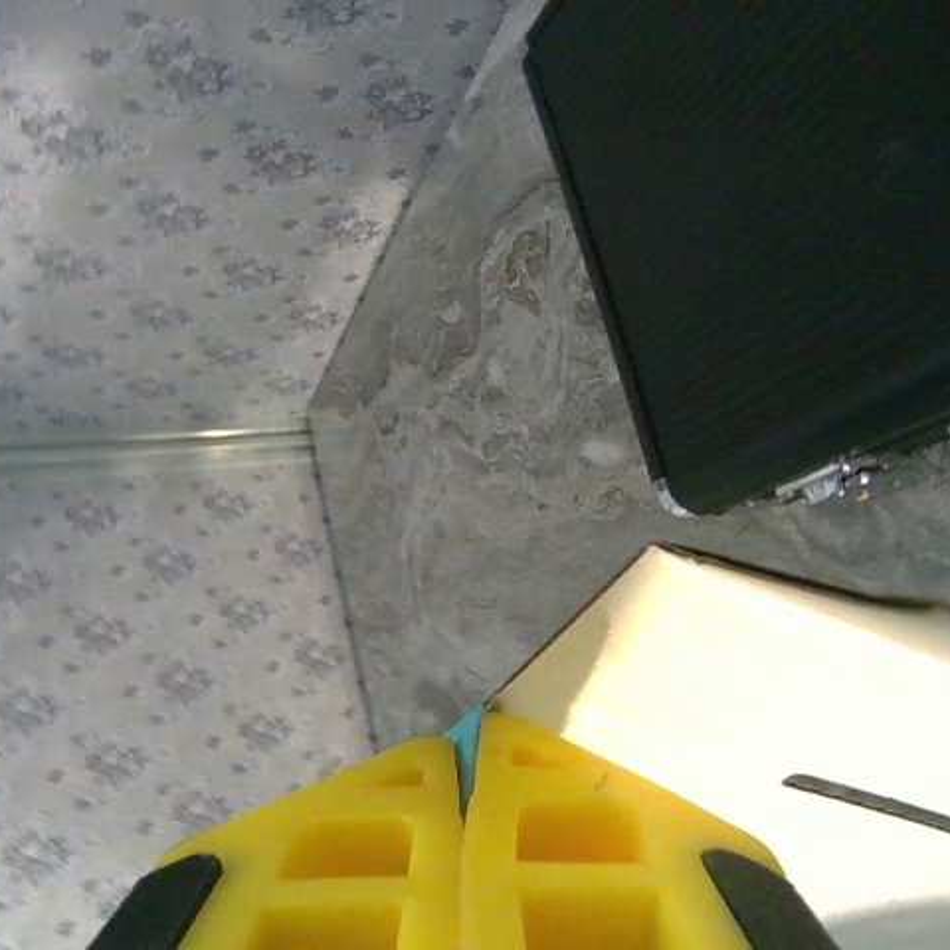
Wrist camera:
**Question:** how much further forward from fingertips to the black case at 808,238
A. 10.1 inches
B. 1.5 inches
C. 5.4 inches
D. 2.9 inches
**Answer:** C

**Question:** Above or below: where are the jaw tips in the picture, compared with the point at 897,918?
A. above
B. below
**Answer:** A

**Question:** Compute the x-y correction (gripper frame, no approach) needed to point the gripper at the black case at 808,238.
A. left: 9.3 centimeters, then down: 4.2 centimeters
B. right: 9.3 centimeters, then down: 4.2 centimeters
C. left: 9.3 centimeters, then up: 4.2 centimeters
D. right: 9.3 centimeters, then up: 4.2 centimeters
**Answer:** D

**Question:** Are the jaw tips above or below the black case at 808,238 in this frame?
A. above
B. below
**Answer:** B

